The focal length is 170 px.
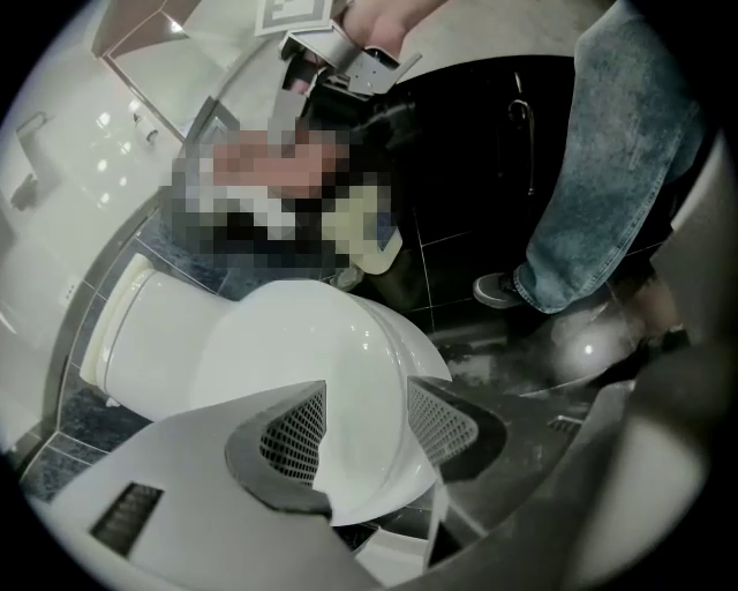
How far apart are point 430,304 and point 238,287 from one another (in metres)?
0.802

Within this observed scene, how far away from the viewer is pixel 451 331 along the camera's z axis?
0.548 m

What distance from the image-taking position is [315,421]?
0.088 meters

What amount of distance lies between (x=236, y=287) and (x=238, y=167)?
2.173 feet

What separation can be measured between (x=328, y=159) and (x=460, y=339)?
0.591m

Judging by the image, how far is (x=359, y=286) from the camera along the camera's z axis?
2.690 ft

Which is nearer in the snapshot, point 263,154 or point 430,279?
point 263,154

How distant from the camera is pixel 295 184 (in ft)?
0.607

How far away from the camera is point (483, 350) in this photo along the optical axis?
0.474m

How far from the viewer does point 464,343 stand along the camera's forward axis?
51.4 cm

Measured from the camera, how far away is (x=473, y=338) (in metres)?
0.503

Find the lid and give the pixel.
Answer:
[313, 348]

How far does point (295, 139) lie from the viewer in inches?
5.76

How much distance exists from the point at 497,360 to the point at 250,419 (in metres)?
0.618

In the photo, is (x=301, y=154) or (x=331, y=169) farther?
(x=331, y=169)

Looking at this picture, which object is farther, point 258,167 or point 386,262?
point 386,262

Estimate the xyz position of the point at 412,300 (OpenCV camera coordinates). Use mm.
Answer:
(183, 29, 661)

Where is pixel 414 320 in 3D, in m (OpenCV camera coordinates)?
(0.185, 0.102, 0.631)
